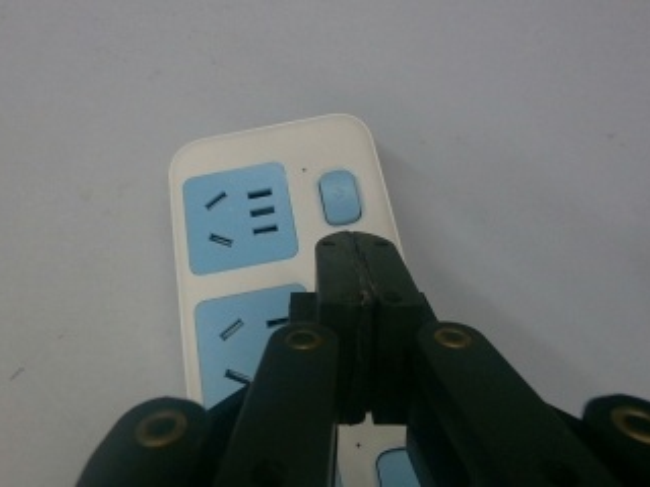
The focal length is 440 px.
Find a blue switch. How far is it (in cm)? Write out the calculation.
Location: (338, 187)
Edge pixels: (321, 201), (357, 194)
Apparent span = sqrt((357 - 321)^2 + (201 - 194)^2) = 37 px
Actual span ≈ 1.2 cm
Distance = focal length * actual span / apparent span = 440 * 1.2 / 37 = 14.3 cm
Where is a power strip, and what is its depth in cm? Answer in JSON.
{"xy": [279, 185], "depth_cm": 14.4}
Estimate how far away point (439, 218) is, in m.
0.167
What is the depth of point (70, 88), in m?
0.199
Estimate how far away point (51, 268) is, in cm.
17.1
